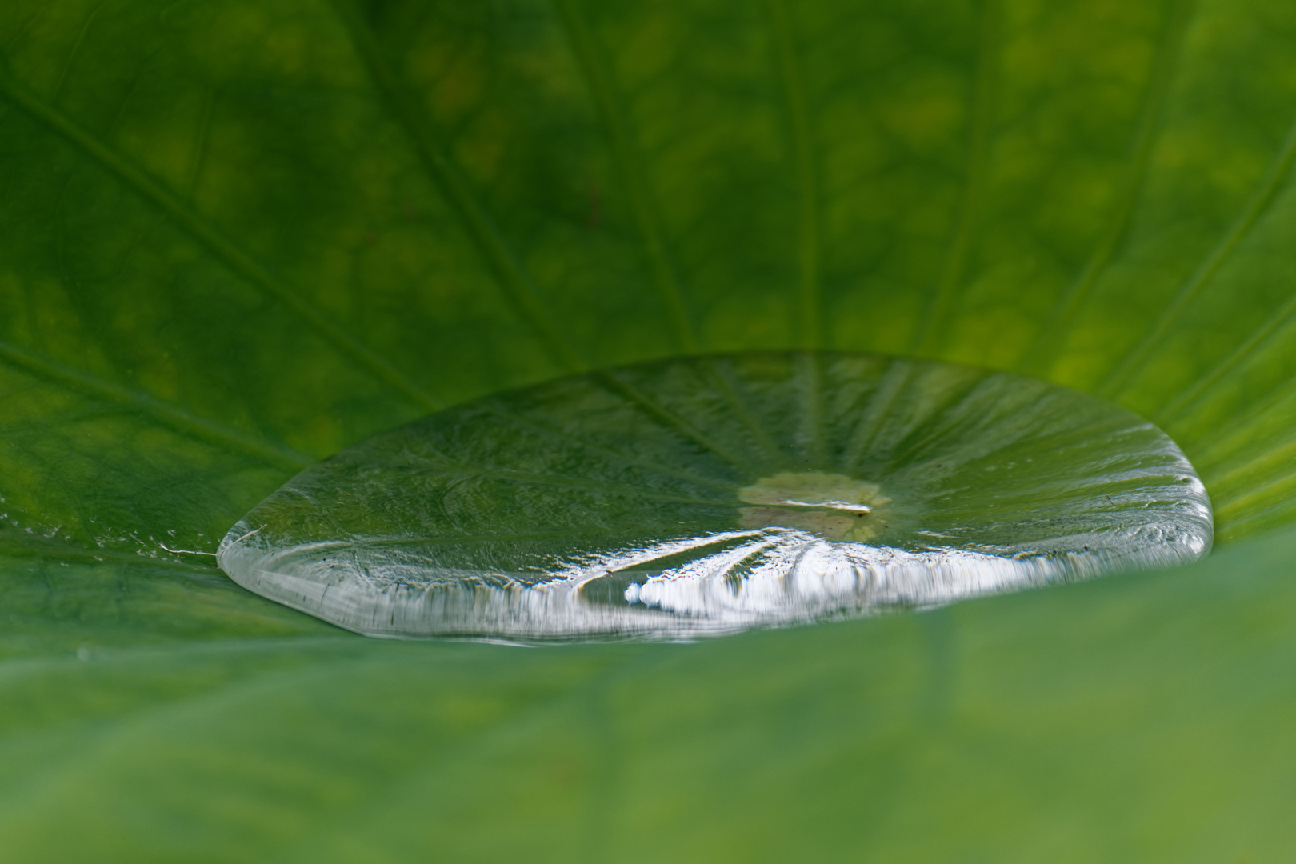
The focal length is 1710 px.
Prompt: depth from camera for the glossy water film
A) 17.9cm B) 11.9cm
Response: A

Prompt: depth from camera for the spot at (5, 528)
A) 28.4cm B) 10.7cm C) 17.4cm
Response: C

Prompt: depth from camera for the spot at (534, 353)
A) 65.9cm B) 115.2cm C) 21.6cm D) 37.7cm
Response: C

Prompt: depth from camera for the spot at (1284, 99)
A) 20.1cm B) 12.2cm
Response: A

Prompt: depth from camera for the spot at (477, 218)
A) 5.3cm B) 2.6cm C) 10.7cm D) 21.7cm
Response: D

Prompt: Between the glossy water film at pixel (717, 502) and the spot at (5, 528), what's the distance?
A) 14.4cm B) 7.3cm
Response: B

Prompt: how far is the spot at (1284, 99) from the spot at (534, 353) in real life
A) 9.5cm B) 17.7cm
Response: A

